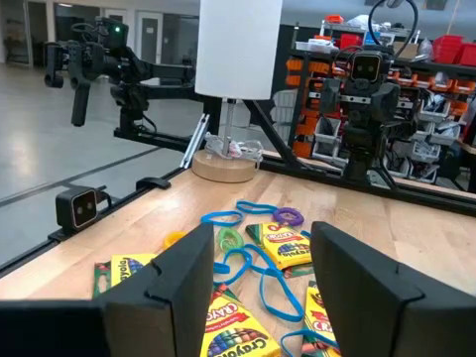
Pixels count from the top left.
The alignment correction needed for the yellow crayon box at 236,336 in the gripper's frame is 1 centimeter left and 17 centimeters down.
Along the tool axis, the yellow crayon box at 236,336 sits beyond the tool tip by 12 centimeters.
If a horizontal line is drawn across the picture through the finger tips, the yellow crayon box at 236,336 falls below it.
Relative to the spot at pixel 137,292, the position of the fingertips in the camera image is higher.
